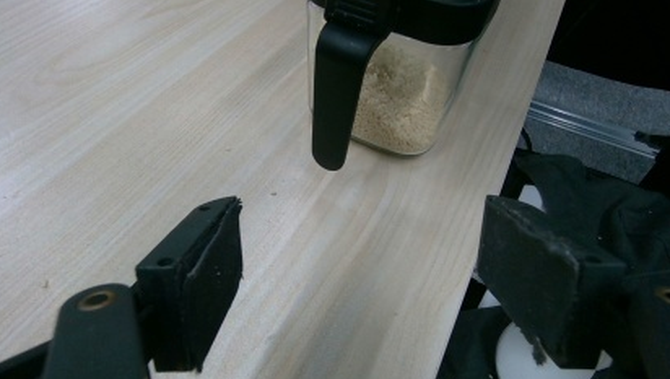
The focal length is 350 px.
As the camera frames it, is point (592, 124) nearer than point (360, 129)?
No

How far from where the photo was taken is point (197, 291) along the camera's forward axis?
2.78 inches

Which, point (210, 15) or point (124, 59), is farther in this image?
point (210, 15)

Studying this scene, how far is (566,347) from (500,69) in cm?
20.9

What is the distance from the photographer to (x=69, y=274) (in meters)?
0.143

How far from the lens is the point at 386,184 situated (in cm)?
17.7

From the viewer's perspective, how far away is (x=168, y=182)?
17.1 centimetres

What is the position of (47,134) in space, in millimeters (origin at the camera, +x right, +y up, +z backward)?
(-152, 29, -185)

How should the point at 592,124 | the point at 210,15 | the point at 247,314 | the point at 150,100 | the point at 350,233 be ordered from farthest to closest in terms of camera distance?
1. the point at 592,124
2. the point at 210,15
3. the point at 150,100
4. the point at 350,233
5. the point at 247,314

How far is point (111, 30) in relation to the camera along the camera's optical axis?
9.45 inches

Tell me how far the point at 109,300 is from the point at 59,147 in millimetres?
159

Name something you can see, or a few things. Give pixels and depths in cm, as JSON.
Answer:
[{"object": "jar", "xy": [400, 101], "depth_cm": 15.8}, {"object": "black handle", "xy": [334, 87], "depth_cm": 12.7}]

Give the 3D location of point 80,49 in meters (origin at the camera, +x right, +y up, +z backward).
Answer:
(-0.165, 0.090, -0.226)

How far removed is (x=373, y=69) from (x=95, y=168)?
0.143 metres

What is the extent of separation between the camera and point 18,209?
159mm

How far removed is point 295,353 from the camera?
13.1cm

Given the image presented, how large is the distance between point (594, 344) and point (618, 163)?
3.896 ft

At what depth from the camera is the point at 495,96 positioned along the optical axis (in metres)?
0.217
